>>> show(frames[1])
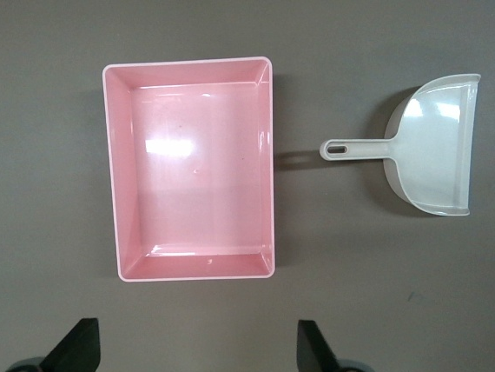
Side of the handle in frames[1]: right.
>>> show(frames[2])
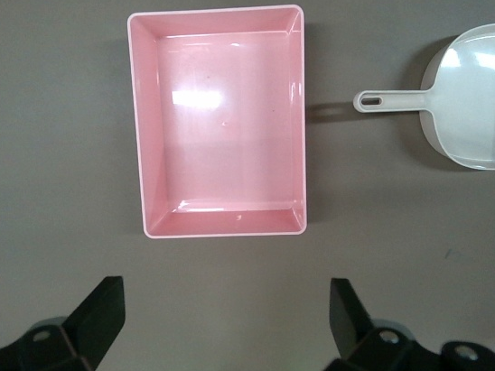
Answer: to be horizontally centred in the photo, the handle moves left.
